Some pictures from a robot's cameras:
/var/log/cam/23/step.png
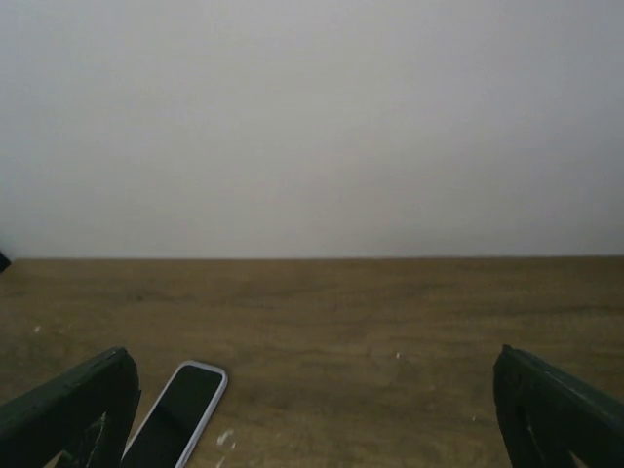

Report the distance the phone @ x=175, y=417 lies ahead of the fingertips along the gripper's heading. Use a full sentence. Moving straight along its axis, the tool tip reaches the level of the phone @ x=175, y=417 after 24.3 centimeters.
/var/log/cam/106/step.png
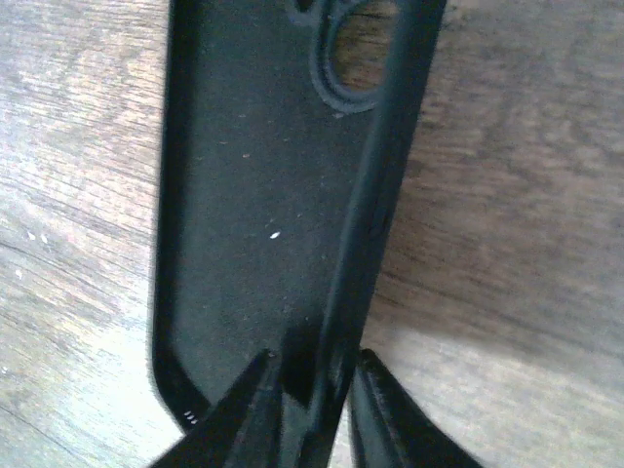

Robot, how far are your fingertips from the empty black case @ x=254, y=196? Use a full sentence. Right now, the empty black case @ x=254, y=196 is 5.1 centimeters from the gripper tips.
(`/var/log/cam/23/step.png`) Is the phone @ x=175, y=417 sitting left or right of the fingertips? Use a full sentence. To reach the phone @ x=175, y=417, the hand has to go left.
